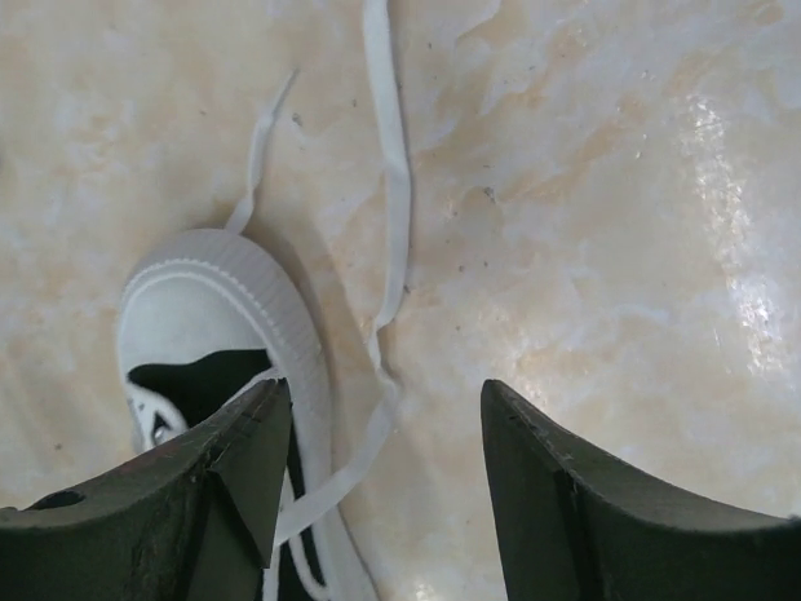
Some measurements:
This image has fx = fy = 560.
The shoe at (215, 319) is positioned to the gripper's left.
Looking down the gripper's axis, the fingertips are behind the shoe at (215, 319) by 0.060 m.
